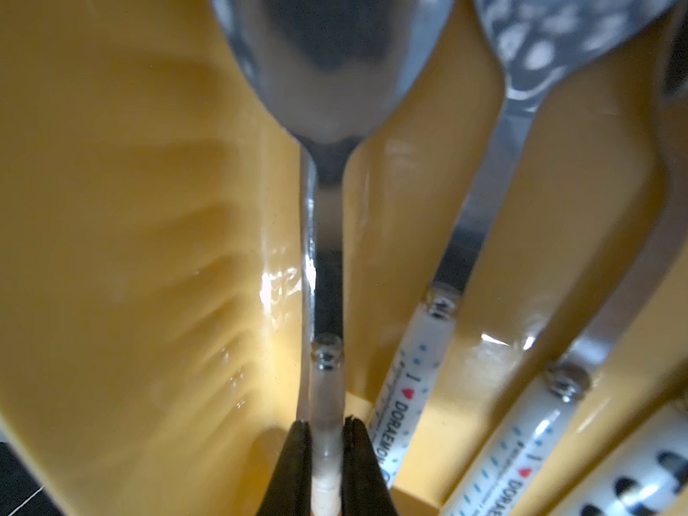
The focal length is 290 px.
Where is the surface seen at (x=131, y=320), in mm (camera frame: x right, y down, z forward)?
(-49, 14, 63)

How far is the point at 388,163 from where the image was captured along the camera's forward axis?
0.228 feet

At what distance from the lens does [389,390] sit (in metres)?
0.088

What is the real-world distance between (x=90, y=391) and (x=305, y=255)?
5.9cm

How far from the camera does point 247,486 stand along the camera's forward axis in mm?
125

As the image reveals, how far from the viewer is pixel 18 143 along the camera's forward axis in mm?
40

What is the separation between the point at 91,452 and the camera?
6.1 cm

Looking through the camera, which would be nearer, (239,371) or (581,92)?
(581,92)

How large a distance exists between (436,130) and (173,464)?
0.115 meters

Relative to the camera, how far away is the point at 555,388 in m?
0.073

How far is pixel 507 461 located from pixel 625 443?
0.090ft

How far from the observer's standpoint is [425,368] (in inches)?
3.11

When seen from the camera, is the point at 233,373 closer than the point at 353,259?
No

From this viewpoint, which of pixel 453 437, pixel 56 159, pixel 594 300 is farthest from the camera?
pixel 453 437

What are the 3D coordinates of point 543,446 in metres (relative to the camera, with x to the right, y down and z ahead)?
(0.051, 0.045, 0.078)

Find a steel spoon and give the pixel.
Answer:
[327, 224]

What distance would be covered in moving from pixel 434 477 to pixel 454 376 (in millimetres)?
50

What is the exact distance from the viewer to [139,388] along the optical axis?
0.226 feet
